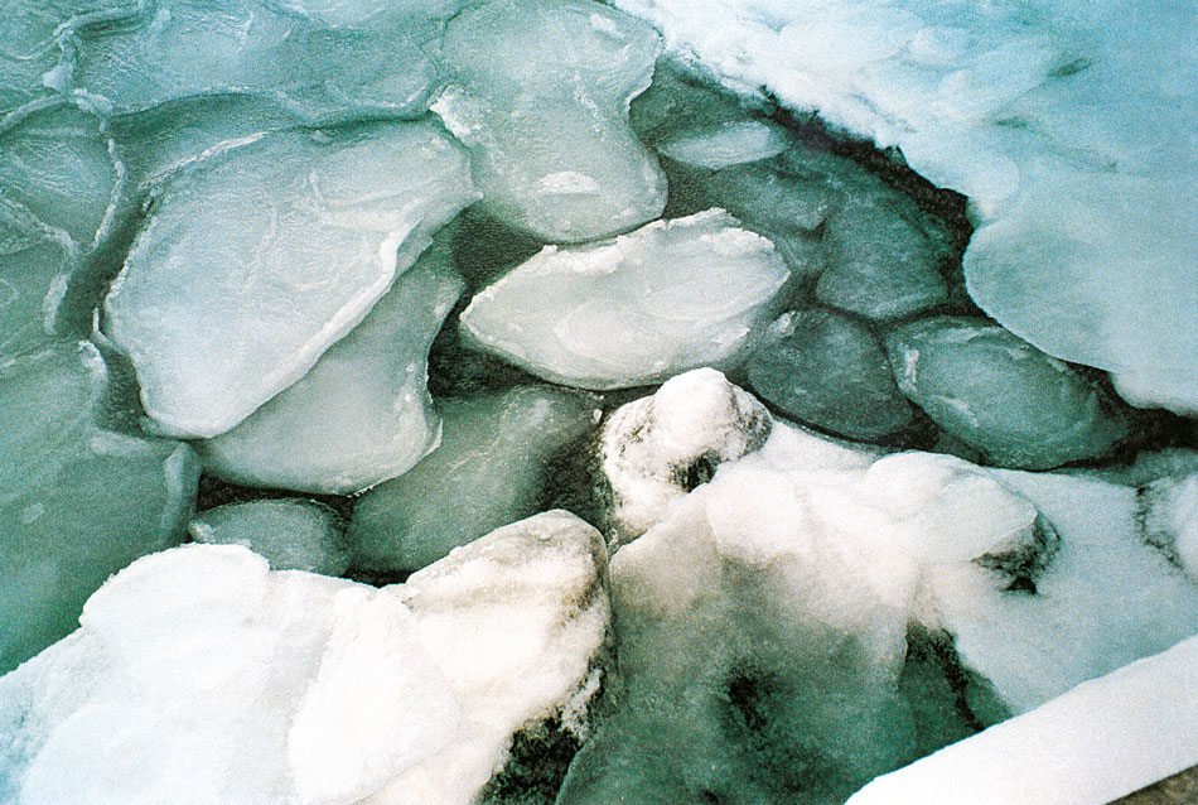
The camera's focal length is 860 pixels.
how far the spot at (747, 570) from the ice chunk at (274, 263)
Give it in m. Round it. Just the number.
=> 1.2
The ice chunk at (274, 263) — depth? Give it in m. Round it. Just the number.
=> 1.9
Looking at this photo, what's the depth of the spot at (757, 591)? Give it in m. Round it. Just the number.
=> 1.4
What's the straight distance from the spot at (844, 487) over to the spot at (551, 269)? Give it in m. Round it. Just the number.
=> 0.8
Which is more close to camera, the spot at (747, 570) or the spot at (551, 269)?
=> spot at (747, 570)
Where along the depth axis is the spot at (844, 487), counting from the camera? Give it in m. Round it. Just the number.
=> 1.5
